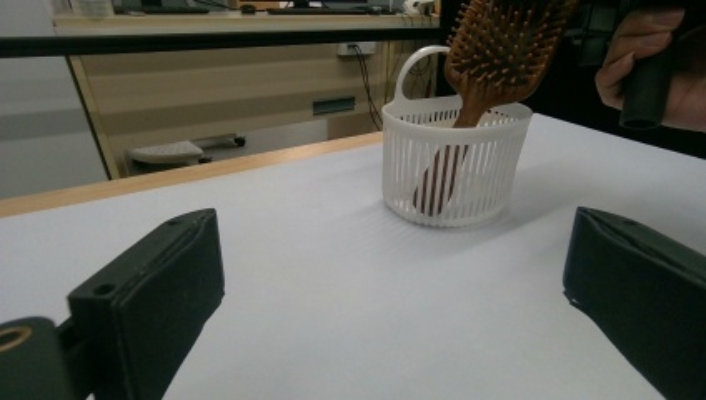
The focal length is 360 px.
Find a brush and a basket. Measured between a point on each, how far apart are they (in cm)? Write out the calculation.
Brush: at (492, 50), depth: about 29.2 cm
Basket: at (467, 179), depth: about 29.4 cm
Gap in the image plane: about 10.6 cm
Depth gap = 29.4 - 29.2 = 0.2 cm
Distance = sqrt(gap in the image plane^2 + depth gap^2) = sqrt(10.6^2 + 0.2^2) = 10.6 cm
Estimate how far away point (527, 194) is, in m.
0.381
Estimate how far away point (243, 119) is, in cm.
144.2
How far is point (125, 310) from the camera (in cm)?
5.7
